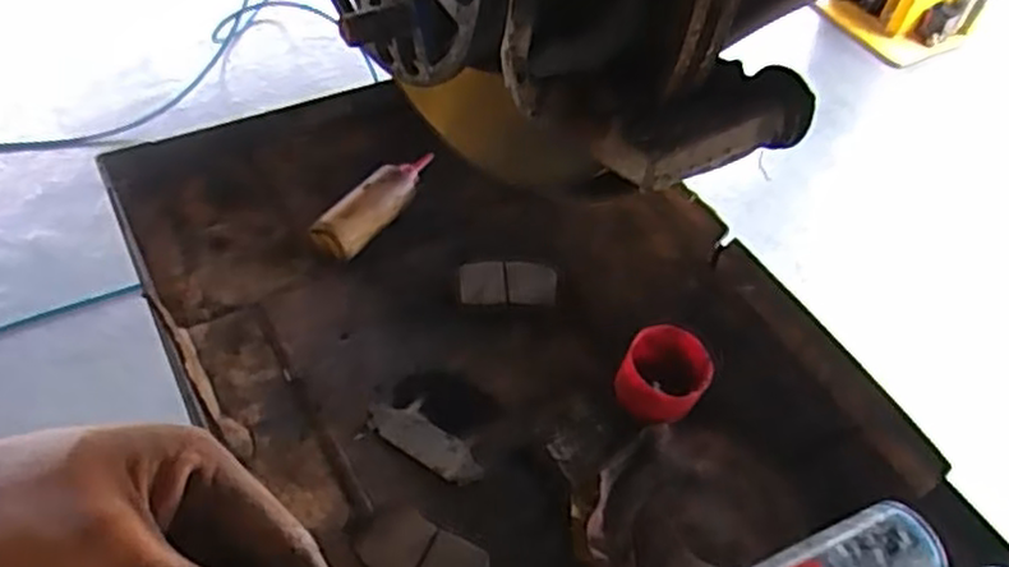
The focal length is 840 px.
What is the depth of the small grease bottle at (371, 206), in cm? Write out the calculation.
Endpoints: (327, 252), (432, 153)
True size: about 12.9 cm
Size in the image = sqrt((432 - 327)^2 + (252 - 153)^2) = 144 px
Distance = focal length * true size / size in the image = 840 * 12.9 / 144 = 75.2 cm
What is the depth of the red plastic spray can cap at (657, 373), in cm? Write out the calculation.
Endpoints: (615, 374), (714, 373)
True size: about 7.6 cm
Size in the image = sqrt((714 - 615)^2 + (374 - 373)^2) = 99 px
Distance = focal length * true size / size in the image = 840 * 7.6 / 99 = 64.5 cm
